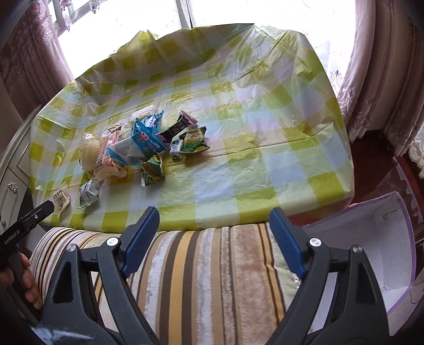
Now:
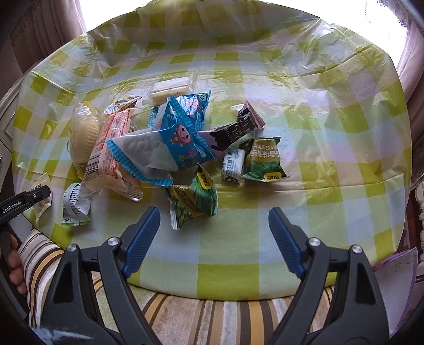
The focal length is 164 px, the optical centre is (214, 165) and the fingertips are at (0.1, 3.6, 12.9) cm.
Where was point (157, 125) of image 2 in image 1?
[132, 136]
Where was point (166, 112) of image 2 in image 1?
[135, 127]
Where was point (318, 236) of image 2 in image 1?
[238, 182]
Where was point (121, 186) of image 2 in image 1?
[115, 172]
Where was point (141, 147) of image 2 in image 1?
[124, 147]
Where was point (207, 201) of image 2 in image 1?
[158, 166]
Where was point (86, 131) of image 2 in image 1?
[92, 148]
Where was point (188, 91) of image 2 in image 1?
[150, 114]
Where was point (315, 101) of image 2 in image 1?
[244, 96]
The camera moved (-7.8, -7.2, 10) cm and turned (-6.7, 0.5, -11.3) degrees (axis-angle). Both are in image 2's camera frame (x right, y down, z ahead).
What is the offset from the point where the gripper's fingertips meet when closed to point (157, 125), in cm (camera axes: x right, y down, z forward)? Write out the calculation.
Same point in image 1: (132, 136)
Lens distortion: too large to triangulate
Depth ≈ 16.0 cm
Right of the camera ≈ -6.0 cm
Down from the camera ≈ -4.1 cm
From the fingertips = (right, down, depth) - fingertips = (-6.0, -4.1, 16.0) - (0.1, 3.6, 12.9) = (-6.1, -7.7, 3.1) cm
Between the fingers? no
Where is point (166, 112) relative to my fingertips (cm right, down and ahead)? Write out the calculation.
Same point in image 1: (135, 127)
Lens distortion: too large to triangulate
Depth ≈ 14.4 cm
Right of the camera ≈ -4.5 cm
Down from the camera ≈ -4.9 cm
From the fingertips = (right, down, depth) - fingertips = (-4.5, -4.9, 14.4) - (0.1, 3.6, 12.9) = (-4.6, -8.5, 1.5) cm
Between the fingers? no
